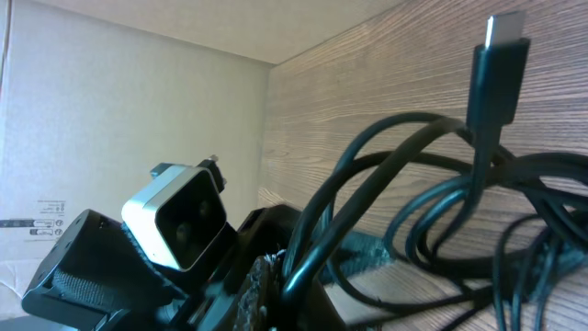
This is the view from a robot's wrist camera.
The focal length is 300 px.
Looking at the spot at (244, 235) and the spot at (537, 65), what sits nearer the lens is the spot at (244, 235).
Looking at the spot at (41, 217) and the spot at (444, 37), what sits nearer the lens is the spot at (444, 37).
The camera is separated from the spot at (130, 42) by 79.5 cm.
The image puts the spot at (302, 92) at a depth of 72.9 cm.
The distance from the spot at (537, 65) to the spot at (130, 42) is 87.5 cm.
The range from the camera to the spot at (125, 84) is 80.4 cm.
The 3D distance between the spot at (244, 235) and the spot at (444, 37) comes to 35.6 cm.
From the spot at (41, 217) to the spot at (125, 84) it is 40.5 cm.
